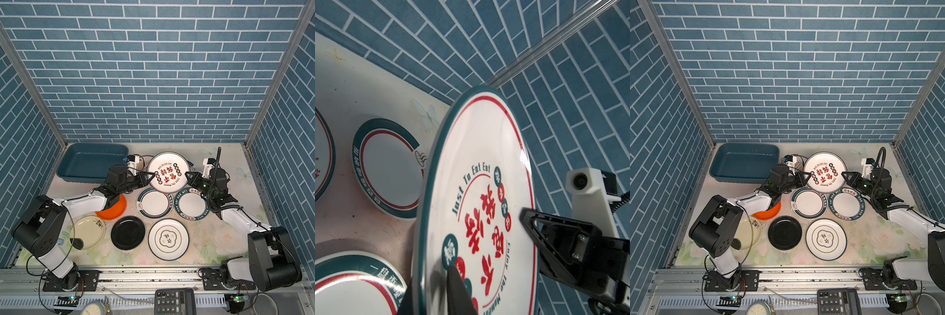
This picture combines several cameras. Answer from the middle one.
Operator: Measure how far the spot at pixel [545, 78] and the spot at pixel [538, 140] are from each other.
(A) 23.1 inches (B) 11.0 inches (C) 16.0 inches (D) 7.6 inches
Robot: (D) 7.6 inches
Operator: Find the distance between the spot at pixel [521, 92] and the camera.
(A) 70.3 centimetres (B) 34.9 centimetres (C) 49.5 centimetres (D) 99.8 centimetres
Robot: (A) 70.3 centimetres
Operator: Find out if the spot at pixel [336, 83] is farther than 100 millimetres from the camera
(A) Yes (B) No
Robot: (A) Yes
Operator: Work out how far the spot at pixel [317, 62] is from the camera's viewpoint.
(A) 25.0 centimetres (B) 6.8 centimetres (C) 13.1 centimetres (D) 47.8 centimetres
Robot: (A) 25.0 centimetres
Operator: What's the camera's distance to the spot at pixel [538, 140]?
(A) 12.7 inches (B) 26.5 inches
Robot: (B) 26.5 inches
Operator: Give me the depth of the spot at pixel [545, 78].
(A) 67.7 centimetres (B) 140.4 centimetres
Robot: (A) 67.7 centimetres
